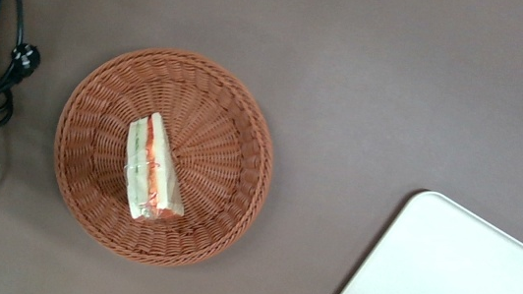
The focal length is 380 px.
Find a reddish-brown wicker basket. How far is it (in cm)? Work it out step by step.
Location: (220, 142)
Endpoints: (56, 157), (271, 157)
Apparent size = 271 − 56 = 215 px
Real size ≈ 28.9 cm
Distance from the camera = focal length × real size ÷ apparent size = 380 × 28.9 ÷ 215 = 51.1 cm
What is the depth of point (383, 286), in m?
0.589
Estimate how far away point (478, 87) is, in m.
0.521
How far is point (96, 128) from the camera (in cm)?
54.4
